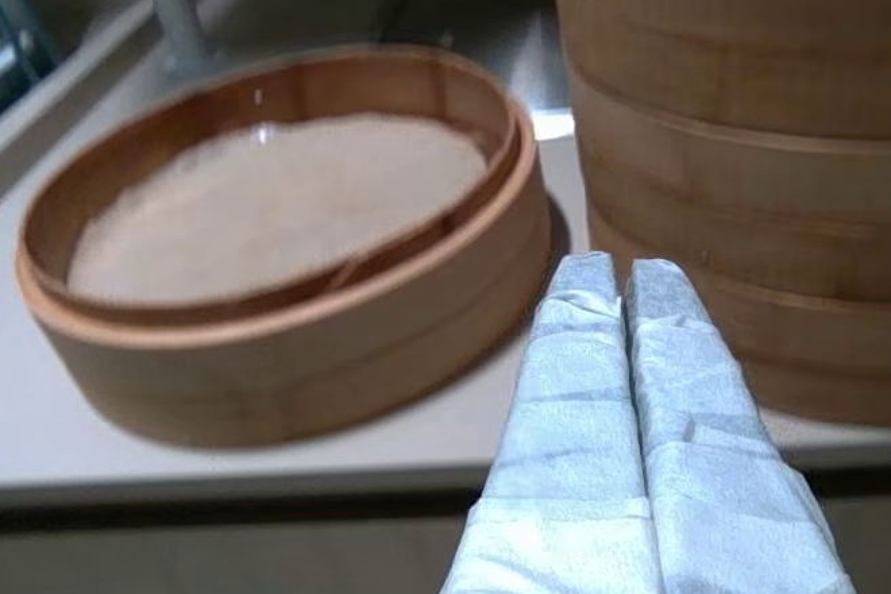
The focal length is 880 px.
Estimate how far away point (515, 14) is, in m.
0.757
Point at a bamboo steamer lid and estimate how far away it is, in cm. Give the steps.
Pixel: (262, 366)
Edge pixels: (51, 342), (535, 156)
Size in the image = √((535 − 51)² + (342 − 156)²) = 519 px
Real size ≈ 23.3 cm
Depth = focal length × real size / size in the image = 880 × 23.3 / 519 = 39.5 cm
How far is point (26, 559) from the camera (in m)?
0.430
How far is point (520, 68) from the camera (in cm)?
67.2
